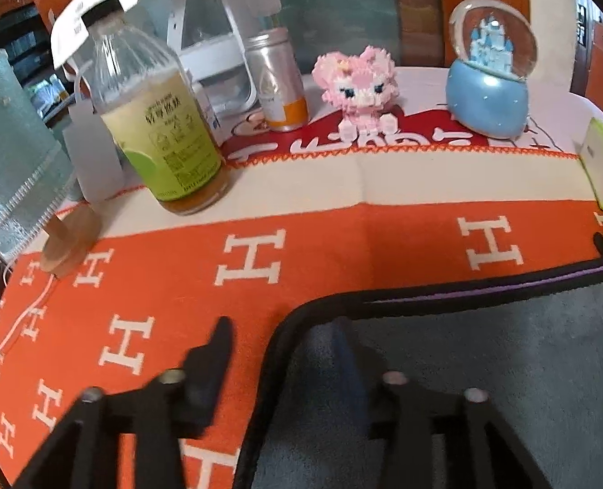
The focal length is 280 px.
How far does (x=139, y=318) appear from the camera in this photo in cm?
17.8

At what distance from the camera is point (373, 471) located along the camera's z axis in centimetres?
9.3

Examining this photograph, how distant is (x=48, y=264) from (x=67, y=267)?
37 mm

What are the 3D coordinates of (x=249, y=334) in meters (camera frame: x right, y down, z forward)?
(-0.031, 0.054, 0.160)

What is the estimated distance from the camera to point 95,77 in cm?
13.2

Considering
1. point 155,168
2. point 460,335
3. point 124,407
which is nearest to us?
point 124,407

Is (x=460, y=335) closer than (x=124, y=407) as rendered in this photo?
No

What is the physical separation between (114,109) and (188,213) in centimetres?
11.4

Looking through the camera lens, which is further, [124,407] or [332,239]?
[332,239]

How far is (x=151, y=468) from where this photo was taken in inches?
1.53

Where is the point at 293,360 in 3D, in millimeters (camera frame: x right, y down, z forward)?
(-3, 58, 131)

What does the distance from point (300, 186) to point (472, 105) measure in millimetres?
201

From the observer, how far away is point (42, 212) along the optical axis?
6.71 inches

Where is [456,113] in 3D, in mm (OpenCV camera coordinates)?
(171, -143, 246)

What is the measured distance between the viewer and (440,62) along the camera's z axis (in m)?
0.42

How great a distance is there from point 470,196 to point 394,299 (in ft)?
0.39

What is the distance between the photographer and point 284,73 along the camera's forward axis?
9.70 inches

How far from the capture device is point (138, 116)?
15.2cm

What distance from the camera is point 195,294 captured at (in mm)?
183

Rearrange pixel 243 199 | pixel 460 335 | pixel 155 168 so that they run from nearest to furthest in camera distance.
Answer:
pixel 460 335, pixel 155 168, pixel 243 199

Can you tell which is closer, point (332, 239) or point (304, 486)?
point (304, 486)

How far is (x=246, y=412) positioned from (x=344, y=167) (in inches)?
7.93

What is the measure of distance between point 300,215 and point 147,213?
0.529 feet
